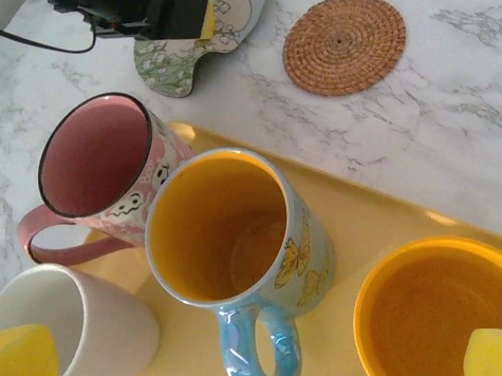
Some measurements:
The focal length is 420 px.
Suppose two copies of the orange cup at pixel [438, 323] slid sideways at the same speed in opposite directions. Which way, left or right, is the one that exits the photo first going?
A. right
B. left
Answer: A
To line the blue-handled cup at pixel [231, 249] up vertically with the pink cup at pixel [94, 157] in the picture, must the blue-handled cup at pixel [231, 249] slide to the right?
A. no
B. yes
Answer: A
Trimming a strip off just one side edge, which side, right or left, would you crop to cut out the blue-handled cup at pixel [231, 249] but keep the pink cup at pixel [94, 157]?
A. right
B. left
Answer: A
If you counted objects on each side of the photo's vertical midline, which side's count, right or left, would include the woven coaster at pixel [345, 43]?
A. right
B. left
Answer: A
